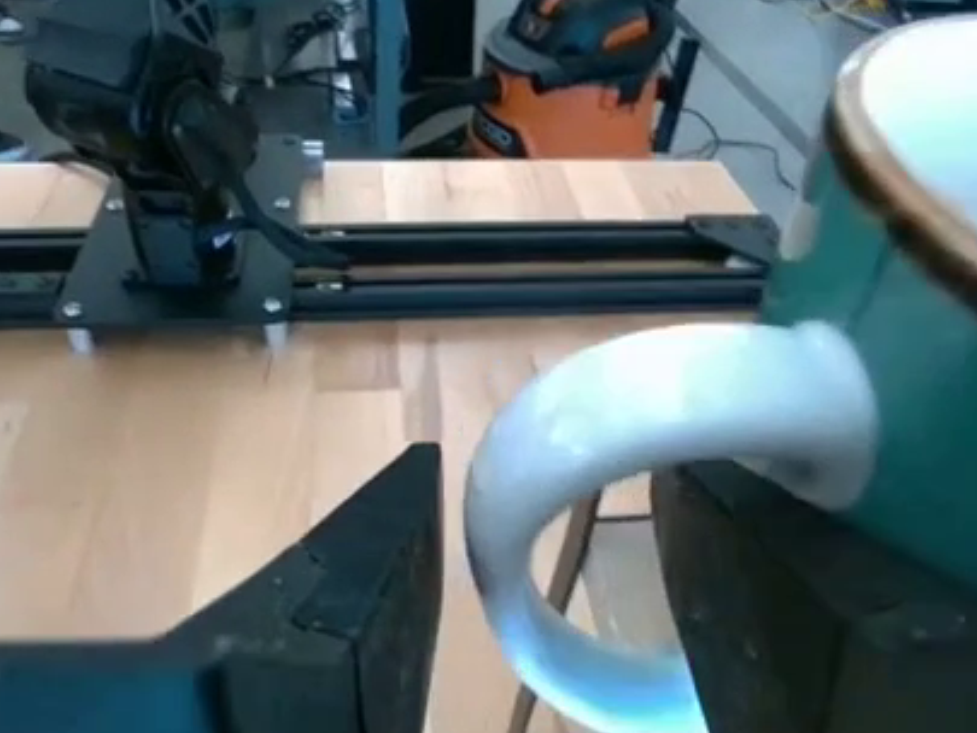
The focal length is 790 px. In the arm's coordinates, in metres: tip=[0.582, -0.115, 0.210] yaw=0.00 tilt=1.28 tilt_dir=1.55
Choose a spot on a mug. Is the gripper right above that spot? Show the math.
Mug: at (970, 386)
Going straight down, the gripper lands: below the image
Gap right in the image ≈ 0.028 m
Gap up in the image ≈ -0.027 m, after correcting for the viewing angle (in raw pixels, the point is above the landing spot)
Image right, in the arm's axes = (cos(yaw), sin(yaw)) = (cos(0.00), sin(0.00)) = (1.000, 0.000)
Image up, in the arm's axes = (-sin(yaw), cos(yaw)) = (0.000, 1.000)
Move = gap right · image right + gap up · image up = 0.028 · (1.000, 0.000) + (-0.027) · (0.000, 1.000) = (0.028, -0.027) m
New position = tip + move = (0.582, -0.115) + (0.028, -0.027) = (0.610, -0.142) m
Distance to move = √(0.028² + (-0.027)²) = 0.039 m
Lined up (within 0.02 m)? 0.039 ≥ 0.02, so no
